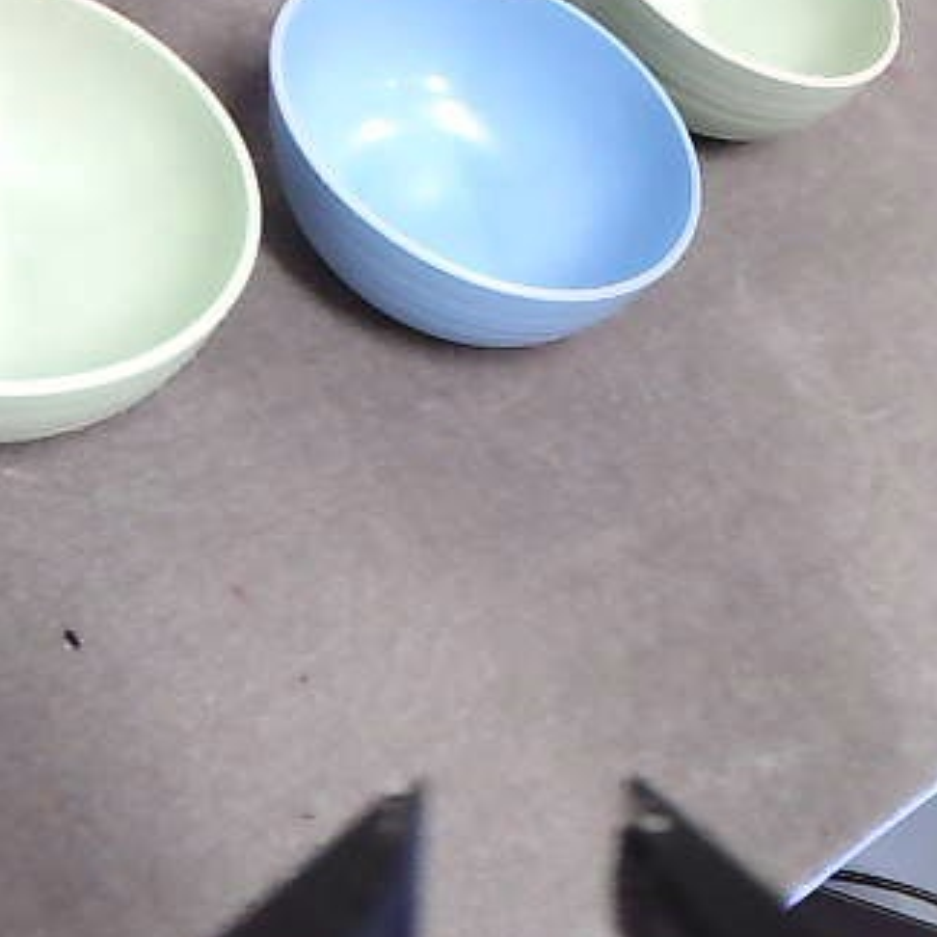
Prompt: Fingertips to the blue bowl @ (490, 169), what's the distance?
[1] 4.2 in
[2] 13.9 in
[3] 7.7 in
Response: 2

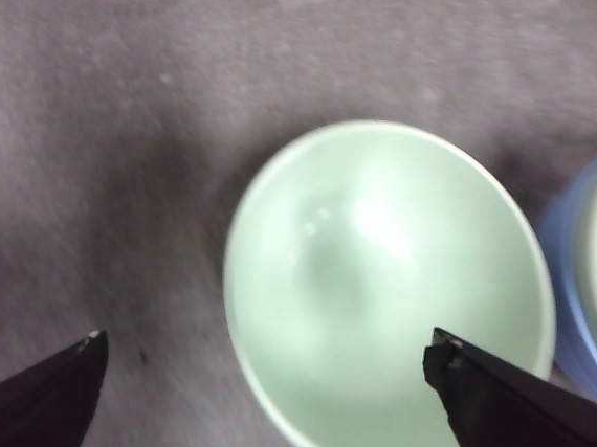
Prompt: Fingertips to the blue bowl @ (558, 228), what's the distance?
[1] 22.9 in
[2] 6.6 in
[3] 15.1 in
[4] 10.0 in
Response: 2

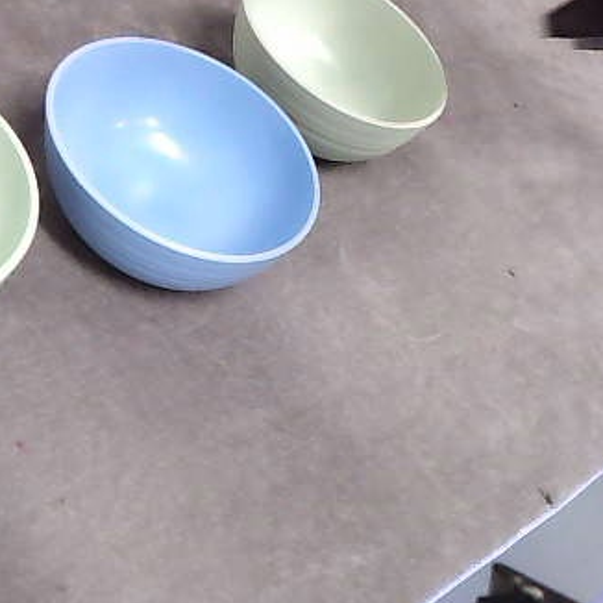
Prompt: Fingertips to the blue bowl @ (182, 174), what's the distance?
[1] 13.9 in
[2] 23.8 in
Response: 1

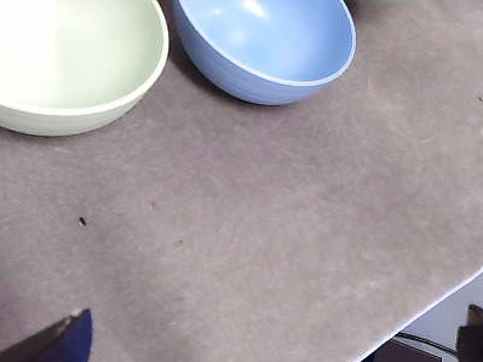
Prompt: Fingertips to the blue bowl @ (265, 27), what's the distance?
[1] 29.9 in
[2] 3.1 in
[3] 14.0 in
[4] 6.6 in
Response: 3

